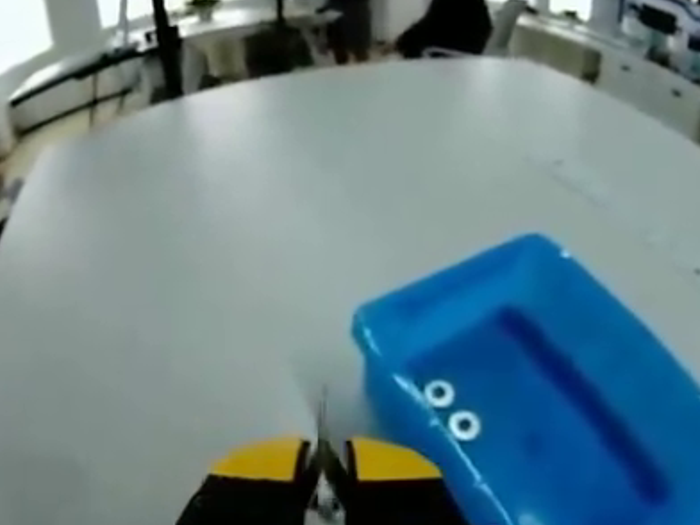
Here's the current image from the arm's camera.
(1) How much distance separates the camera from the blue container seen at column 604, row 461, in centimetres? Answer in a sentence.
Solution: The depth of the blue container seen at column 604, row 461 is 14.3 centimetres.
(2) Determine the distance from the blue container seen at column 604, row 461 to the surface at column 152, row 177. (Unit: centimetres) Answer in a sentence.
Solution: Going straight from the blue container seen at column 604, row 461 to the surface at column 152, row 177 covers 44.4 centimetres.
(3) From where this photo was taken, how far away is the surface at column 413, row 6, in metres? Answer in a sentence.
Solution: The surface at column 413, row 6 lies at roughly 2.999 metres from the camera.
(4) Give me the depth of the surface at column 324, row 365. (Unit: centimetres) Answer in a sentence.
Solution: Seen from the camera, the surface at column 324, row 365 lies at a depth of 19.7 centimetres.
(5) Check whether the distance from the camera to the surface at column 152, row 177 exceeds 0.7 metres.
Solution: No
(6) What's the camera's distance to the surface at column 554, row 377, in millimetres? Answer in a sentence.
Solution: The surface at column 554, row 377 has a depth from the camera of 183 millimetres.
